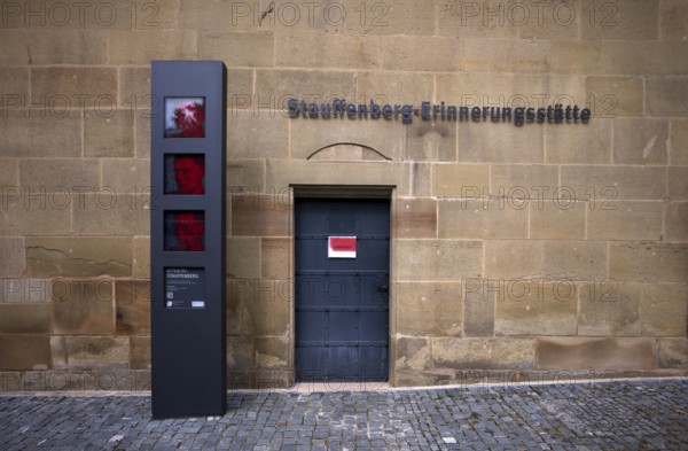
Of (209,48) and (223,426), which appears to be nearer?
(223,426)

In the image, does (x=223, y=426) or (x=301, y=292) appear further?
(x=301, y=292)

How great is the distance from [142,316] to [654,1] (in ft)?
24.4

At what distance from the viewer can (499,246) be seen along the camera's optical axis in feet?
17.6

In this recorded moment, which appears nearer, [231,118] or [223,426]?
[223,426]

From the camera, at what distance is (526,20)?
532cm

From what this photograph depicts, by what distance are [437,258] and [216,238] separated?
2651mm

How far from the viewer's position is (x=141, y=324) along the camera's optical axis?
5.26 m

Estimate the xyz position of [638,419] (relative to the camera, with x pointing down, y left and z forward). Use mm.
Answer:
(1972, -2994, 4371)

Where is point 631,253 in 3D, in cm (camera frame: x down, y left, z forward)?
(35, -361, 539)

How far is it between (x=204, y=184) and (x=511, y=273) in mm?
3791

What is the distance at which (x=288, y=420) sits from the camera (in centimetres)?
441

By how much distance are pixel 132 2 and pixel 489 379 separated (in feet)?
20.9

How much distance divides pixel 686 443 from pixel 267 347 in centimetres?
431

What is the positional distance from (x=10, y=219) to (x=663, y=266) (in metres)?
8.10

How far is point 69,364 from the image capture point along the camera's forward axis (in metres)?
5.25

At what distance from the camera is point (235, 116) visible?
5.20 meters

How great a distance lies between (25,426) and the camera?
432cm

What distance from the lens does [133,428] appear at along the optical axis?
427 cm

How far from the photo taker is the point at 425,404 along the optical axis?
4.80 m

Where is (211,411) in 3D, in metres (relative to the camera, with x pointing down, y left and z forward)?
(1.93, 1.37, 4.46)
